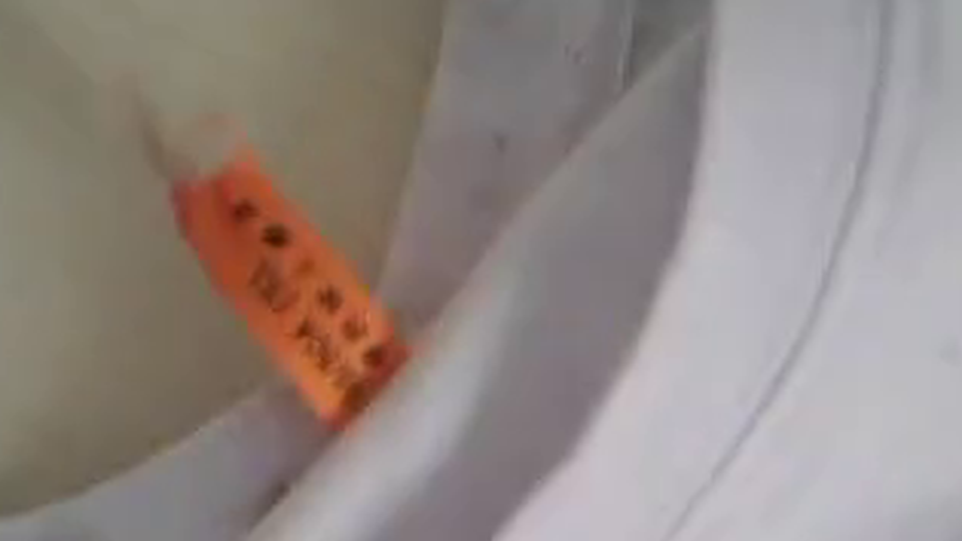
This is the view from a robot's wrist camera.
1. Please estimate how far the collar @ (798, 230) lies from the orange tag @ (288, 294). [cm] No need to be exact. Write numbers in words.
six centimetres
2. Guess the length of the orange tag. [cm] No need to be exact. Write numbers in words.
three centimetres
